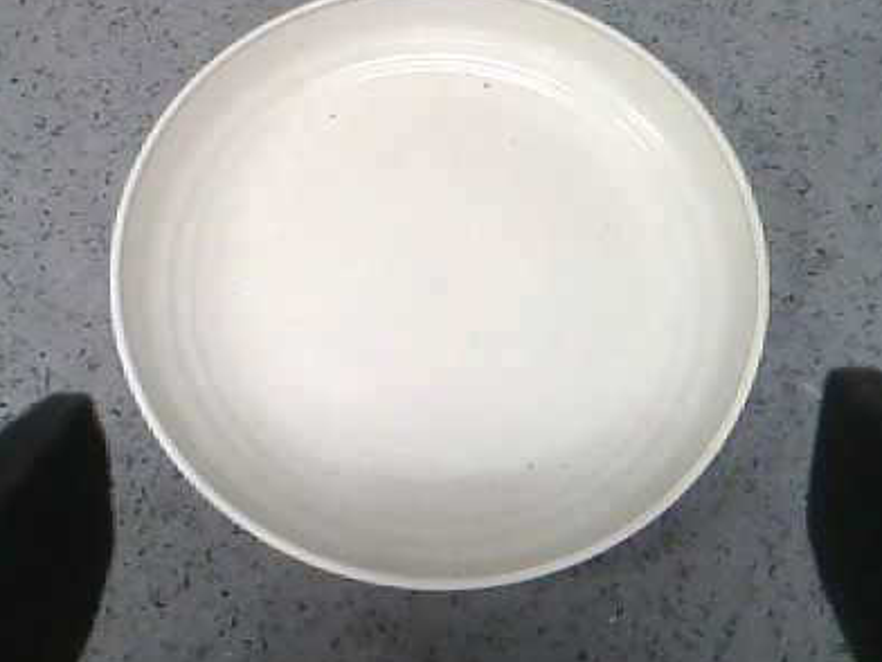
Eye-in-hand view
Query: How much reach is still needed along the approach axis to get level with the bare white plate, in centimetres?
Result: ~21.1cm.
